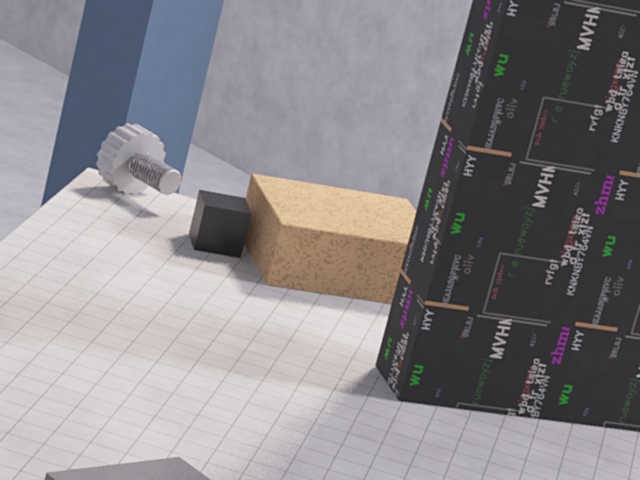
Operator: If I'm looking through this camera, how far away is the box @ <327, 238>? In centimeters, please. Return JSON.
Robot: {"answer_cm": 170}
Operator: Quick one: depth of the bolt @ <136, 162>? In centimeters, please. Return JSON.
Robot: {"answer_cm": 180}
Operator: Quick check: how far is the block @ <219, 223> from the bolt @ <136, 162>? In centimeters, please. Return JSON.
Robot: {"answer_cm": 10}
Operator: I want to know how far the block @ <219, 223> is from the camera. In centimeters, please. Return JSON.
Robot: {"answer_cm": 173}
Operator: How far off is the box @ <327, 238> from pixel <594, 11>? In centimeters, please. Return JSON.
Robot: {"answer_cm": 29}
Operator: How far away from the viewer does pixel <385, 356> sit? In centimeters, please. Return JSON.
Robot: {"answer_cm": 159}
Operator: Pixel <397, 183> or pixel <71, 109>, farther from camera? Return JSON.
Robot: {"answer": "pixel <397, 183>"}
